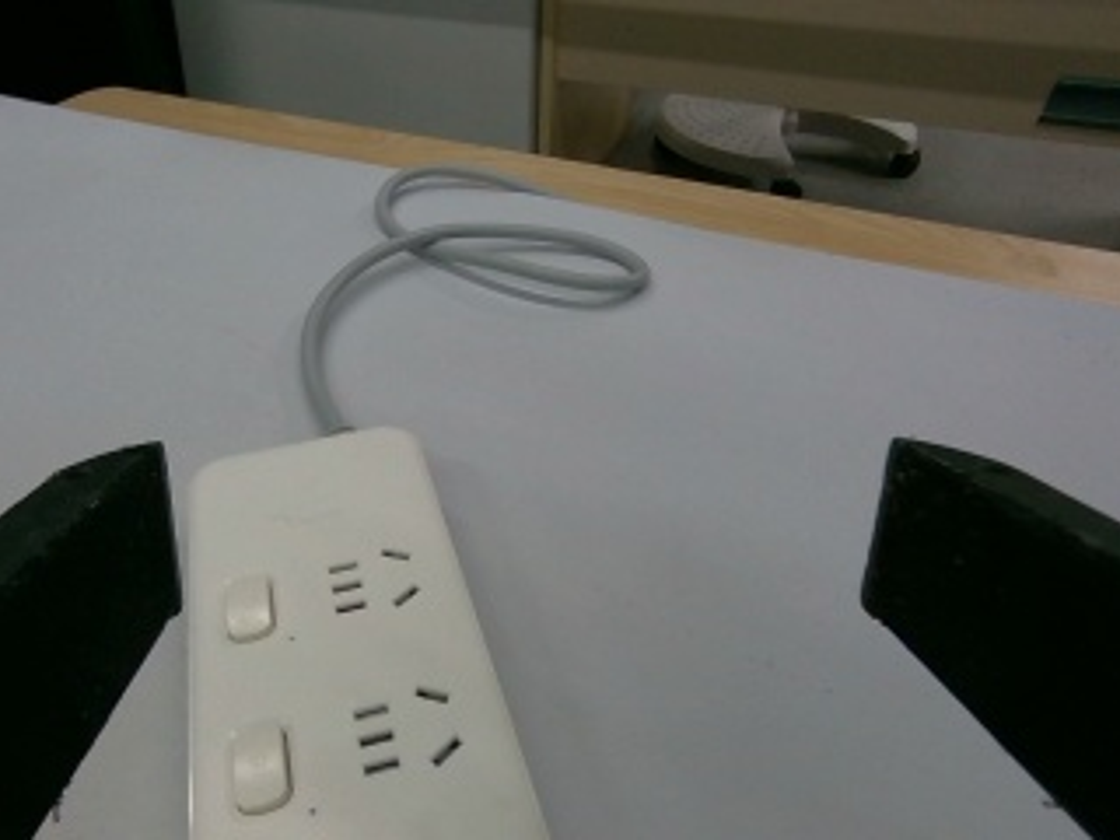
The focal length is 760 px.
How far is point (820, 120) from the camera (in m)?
1.755
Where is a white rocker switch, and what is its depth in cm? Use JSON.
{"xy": [257, 754], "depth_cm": 16.3}
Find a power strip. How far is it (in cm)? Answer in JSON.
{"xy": [355, 736], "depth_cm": 16.6}
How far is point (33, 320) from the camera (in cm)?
34.6
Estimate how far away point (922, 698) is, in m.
0.196
